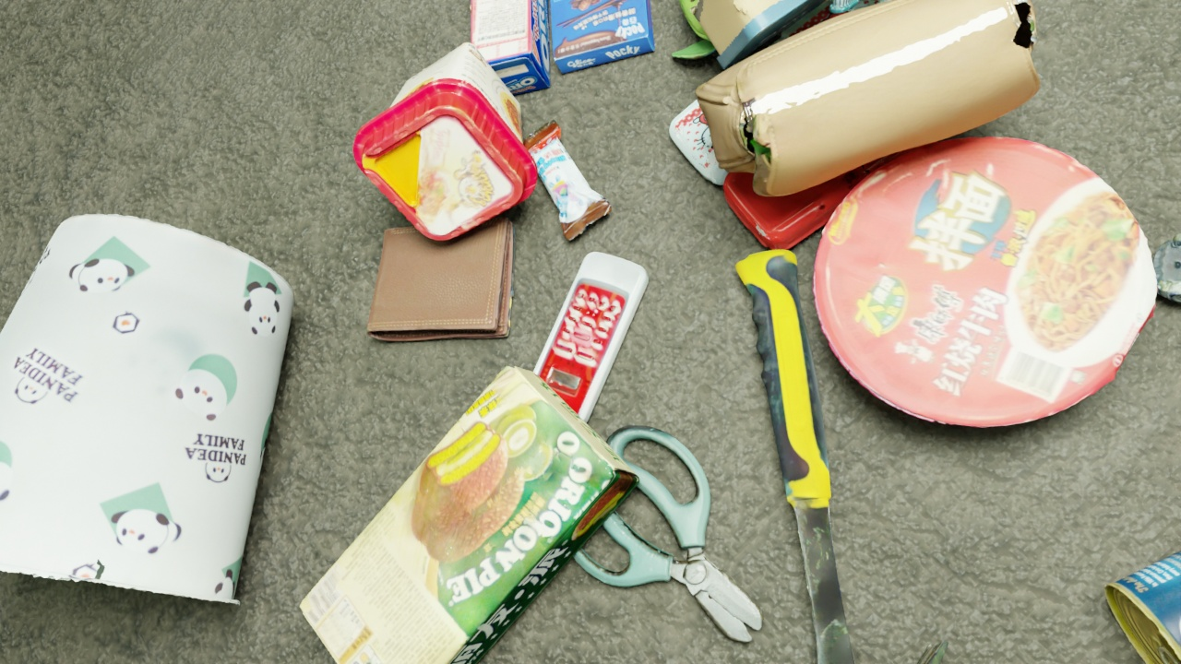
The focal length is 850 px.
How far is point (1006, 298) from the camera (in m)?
0.519
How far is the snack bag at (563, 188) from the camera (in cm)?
69.5
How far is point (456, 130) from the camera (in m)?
0.618
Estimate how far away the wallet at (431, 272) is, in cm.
70.3
